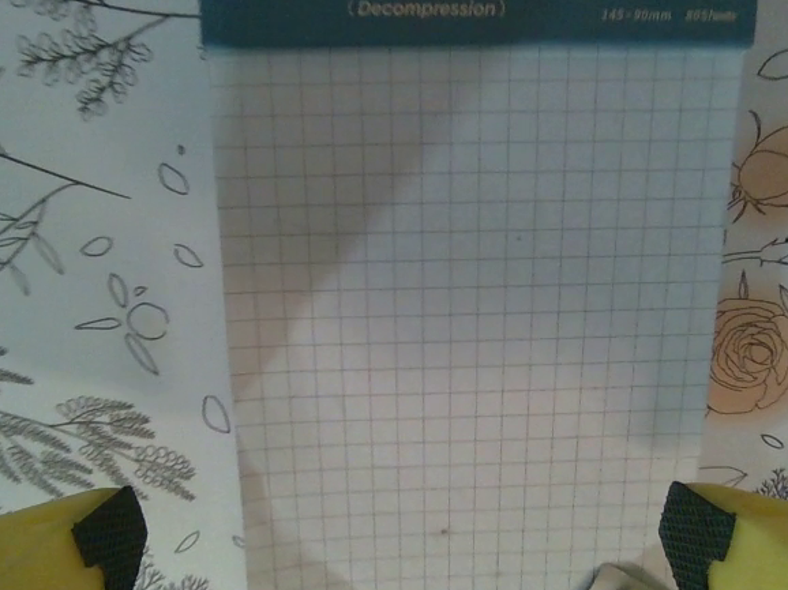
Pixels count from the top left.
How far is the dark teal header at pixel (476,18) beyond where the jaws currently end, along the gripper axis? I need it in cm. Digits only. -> 4.2
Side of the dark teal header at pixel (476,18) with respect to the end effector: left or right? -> right
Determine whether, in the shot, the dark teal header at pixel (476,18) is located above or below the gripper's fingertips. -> above
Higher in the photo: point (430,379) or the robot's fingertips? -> point (430,379)
